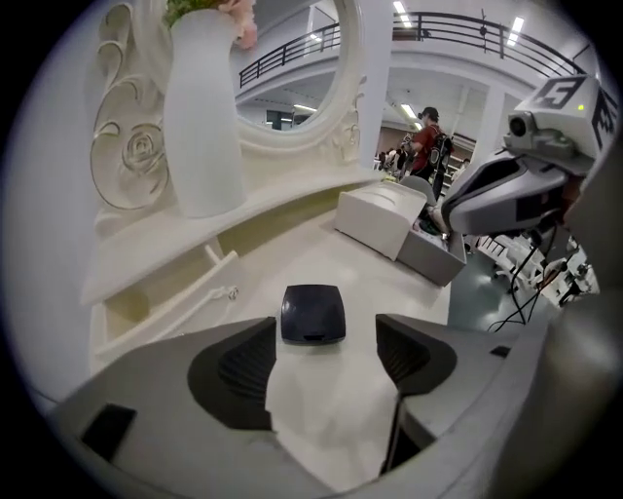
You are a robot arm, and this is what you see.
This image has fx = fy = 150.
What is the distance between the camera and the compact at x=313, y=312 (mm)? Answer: 146 millimetres
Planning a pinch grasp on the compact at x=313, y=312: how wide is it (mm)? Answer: 67 millimetres
